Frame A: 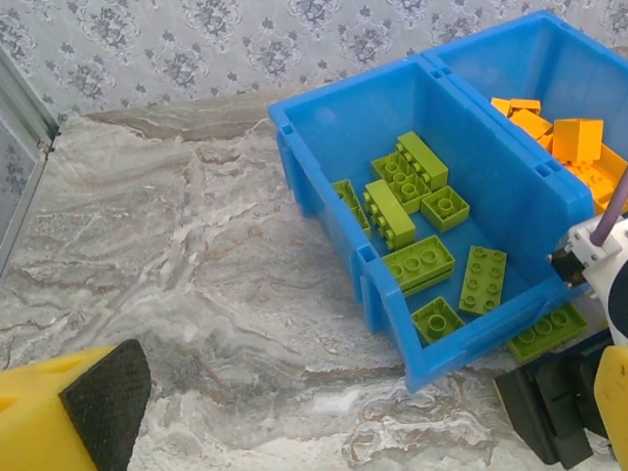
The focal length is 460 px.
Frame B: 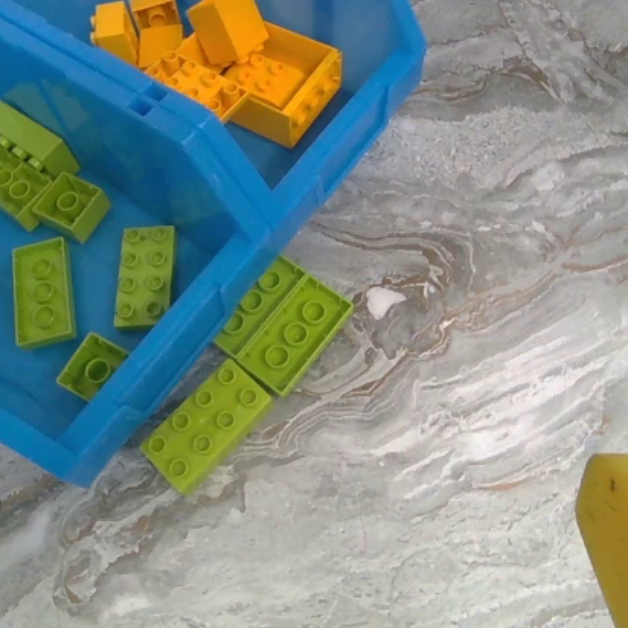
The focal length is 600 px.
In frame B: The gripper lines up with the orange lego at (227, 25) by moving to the left.
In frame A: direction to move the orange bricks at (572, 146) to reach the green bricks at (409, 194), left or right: left
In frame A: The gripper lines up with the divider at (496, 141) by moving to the right.
